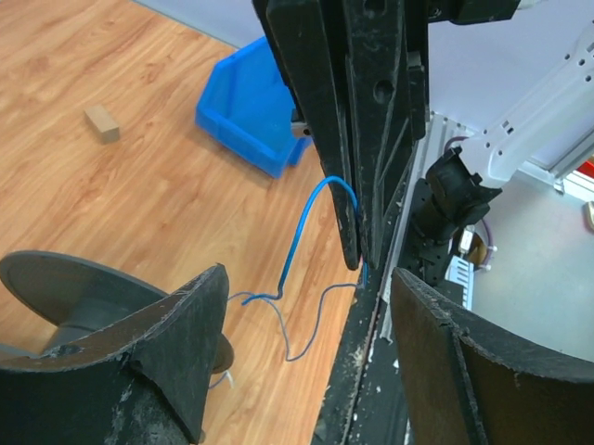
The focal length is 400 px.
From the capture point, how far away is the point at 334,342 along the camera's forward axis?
48.3 centimetres

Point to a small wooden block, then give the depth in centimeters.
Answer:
[103, 122], 55.3 centimeters

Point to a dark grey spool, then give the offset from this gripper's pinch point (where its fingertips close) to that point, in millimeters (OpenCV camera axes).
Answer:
(68,289), offset (-177, 32, 158)

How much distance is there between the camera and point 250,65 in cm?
61.1

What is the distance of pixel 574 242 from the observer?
0.696 m

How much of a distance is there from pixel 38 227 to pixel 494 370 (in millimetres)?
526

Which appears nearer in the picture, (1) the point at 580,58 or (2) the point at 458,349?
(2) the point at 458,349

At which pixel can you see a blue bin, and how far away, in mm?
(258, 102), 689 mm

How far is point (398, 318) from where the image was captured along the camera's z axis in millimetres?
132

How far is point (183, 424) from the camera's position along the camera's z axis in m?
0.098

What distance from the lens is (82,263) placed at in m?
0.263

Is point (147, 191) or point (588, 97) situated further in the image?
point (147, 191)

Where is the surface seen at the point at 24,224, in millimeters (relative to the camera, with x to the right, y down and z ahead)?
(-314, 3, 470)

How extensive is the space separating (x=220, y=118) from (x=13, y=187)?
10.59 inches

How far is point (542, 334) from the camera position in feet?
1.849

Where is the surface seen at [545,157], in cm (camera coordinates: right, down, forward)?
(49.8, -13.1, 78.2)

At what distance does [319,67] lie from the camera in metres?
0.166

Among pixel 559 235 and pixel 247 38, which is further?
pixel 247 38

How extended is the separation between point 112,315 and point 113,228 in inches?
8.61

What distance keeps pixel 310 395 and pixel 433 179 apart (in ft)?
1.036
